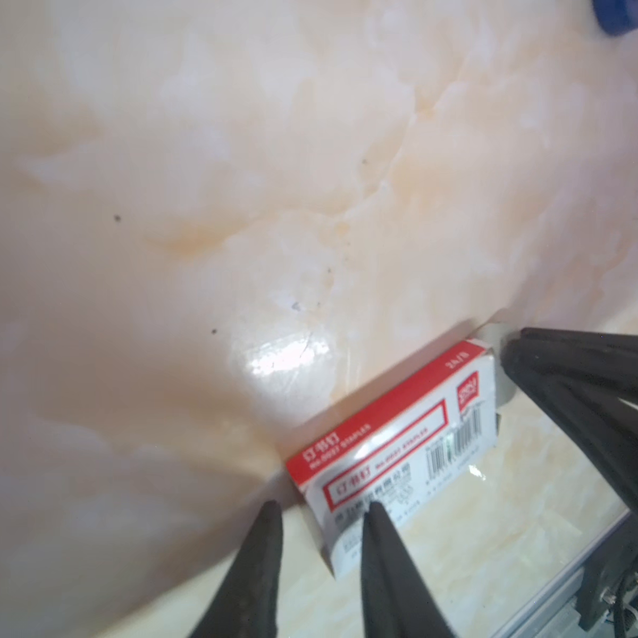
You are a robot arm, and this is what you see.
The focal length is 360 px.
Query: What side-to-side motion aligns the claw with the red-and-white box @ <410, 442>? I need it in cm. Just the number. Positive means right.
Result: 2.6
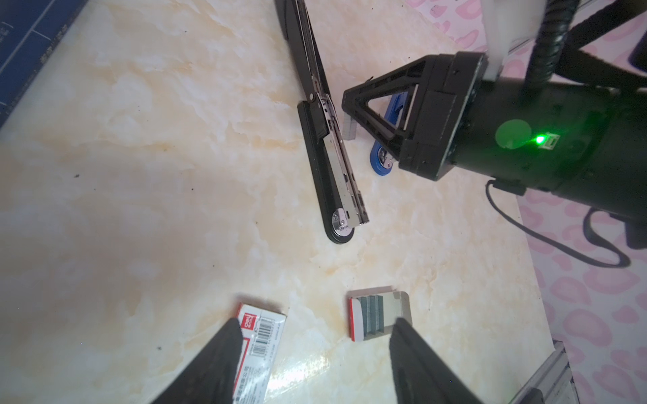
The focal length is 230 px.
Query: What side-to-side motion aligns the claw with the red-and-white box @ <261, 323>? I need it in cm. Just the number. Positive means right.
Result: -4.1
